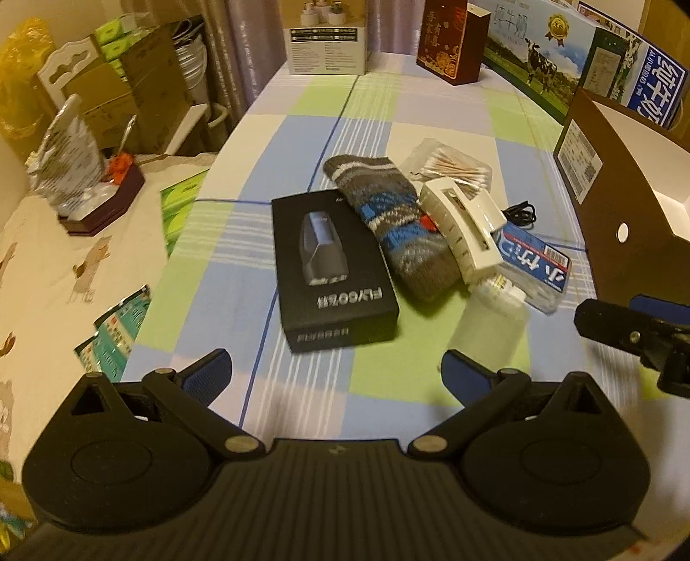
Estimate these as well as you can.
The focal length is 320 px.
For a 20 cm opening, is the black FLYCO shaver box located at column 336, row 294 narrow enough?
yes
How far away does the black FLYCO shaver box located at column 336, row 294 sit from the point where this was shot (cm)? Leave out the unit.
21.9
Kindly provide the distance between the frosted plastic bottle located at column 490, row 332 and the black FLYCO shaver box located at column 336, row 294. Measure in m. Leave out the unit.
0.135
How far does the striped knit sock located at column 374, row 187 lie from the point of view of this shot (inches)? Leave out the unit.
9.8
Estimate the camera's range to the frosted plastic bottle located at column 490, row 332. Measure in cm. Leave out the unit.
24.5
